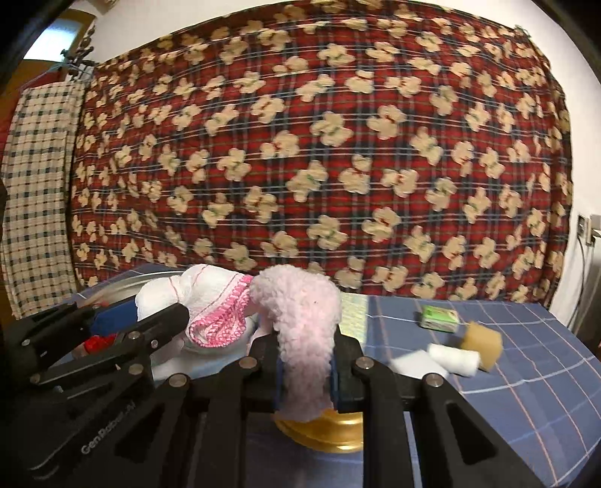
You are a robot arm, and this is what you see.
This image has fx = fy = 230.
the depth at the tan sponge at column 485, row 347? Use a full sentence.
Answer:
Relative to the camera, the tan sponge at column 485, row 347 sits at a depth of 22.8cm.
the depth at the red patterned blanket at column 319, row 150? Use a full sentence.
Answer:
Relative to the camera, the red patterned blanket at column 319, row 150 sits at a depth of 40.6cm.
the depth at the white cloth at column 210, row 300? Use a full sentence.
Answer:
Relative to the camera, the white cloth at column 210, row 300 sits at a depth of 13.5cm.
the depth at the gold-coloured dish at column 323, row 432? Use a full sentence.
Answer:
Relative to the camera, the gold-coloured dish at column 323, row 432 sits at a depth of 13.2cm.
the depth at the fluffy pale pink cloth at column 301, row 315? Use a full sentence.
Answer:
Relative to the camera, the fluffy pale pink cloth at column 301, row 315 sits at a depth of 8.9cm.
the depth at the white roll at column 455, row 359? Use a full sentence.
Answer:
Relative to the camera, the white roll at column 455, row 359 sits at a depth of 23.1cm.
